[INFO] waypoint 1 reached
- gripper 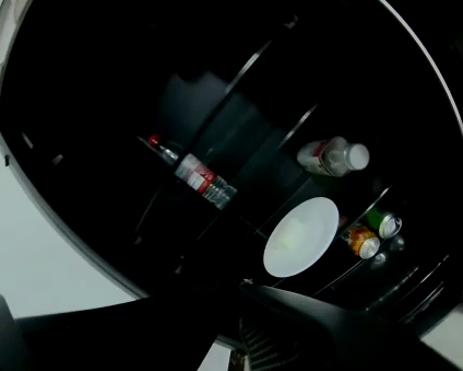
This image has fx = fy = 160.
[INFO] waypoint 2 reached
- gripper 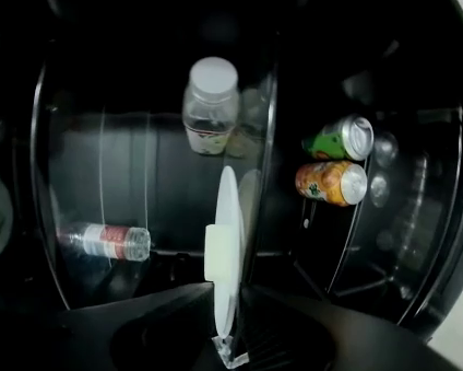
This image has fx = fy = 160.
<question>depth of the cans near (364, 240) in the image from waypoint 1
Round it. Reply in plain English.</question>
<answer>From the lens, the cans near (364, 240) in the image from waypoint 1 is about 0.29 meters away.</answer>
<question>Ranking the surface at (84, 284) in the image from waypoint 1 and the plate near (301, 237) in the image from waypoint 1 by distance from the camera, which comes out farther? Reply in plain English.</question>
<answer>Looking at the surface at (84, 284) in the image from waypoint 1 and the plate near (301, 237) in the image from waypoint 1, the one further back is the surface at (84, 284) in the image from waypoint 1.</answer>
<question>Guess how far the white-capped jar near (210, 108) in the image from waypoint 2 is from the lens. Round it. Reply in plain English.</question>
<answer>The z-distance from the camera to the white-capped jar near (210, 108) in the image from waypoint 2 is 0.15 meters.</answer>
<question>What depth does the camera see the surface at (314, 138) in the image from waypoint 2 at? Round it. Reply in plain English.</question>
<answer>The estimated depth of the surface at (314, 138) in the image from waypoint 2 from the camera is 0.25 meters.</answer>
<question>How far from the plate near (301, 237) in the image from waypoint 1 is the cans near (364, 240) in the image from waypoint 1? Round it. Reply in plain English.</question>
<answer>Measured point to point, the cans near (364, 240) in the image from waypoint 1 and the plate near (301, 237) in the image from waypoint 1 are 0.18 meters apart.</answer>
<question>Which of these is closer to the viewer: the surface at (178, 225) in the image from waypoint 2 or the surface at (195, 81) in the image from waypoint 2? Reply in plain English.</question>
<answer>Comparing the surface at (178, 225) in the image from waypoint 2 and the surface at (195, 81) in the image from waypoint 2, the smaller distance from the camera belongs to the surface at (195, 81) in the image from waypoint 2.</answer>
